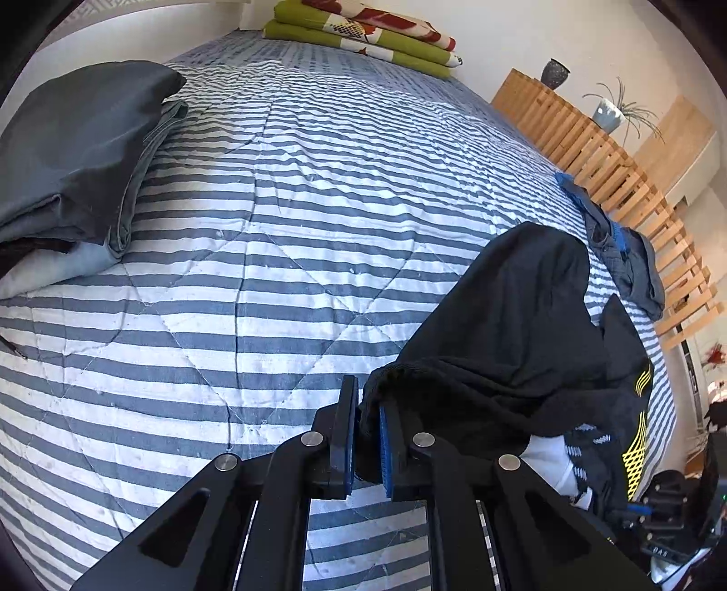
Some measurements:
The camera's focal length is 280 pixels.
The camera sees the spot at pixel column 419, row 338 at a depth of 187 millimetres.
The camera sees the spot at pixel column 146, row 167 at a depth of 156 millimetres.
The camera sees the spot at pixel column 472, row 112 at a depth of 699 millimetres.
